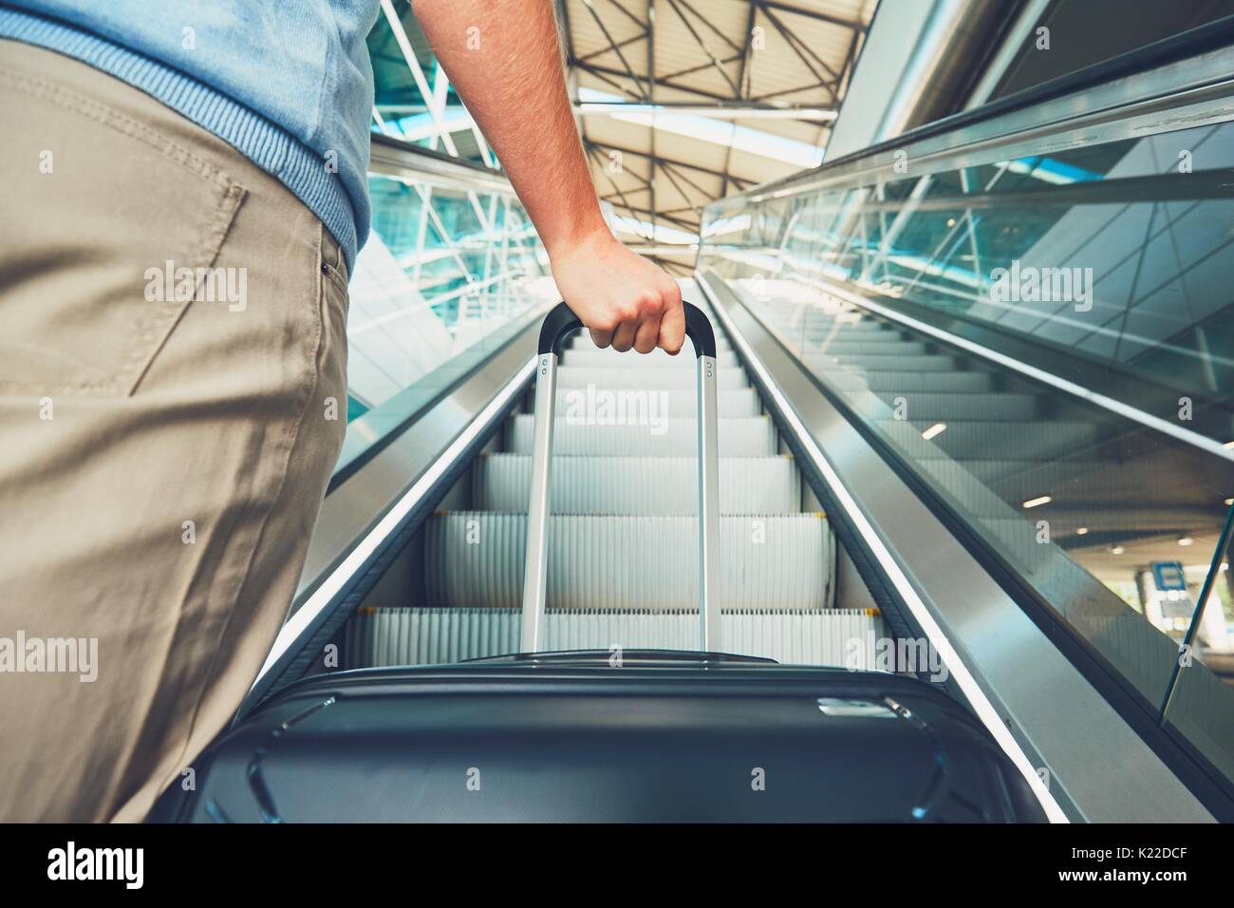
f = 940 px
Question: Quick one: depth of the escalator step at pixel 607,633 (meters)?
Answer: 1.494

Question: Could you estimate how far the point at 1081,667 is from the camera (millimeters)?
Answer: 1053

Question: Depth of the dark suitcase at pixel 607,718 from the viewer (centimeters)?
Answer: 57.7

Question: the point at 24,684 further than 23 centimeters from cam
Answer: Yep

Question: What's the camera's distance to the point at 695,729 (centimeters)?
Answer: 57.1

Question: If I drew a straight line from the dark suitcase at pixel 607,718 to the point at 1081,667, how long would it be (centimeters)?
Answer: 71.6

